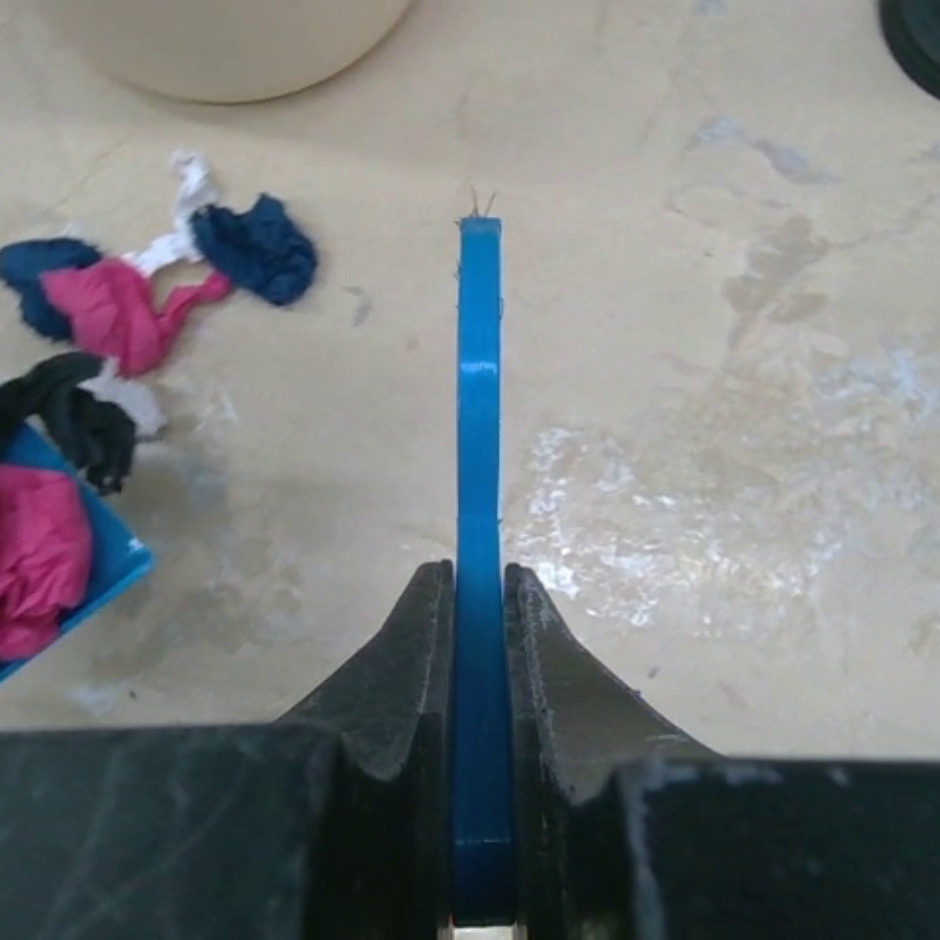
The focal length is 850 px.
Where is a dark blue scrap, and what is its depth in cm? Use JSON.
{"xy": [257, 249], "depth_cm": 37.8}
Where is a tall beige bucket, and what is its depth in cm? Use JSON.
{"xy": [206, 49], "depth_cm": 40.6}
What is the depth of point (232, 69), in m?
0.404
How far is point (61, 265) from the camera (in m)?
0.377
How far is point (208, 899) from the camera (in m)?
0.030
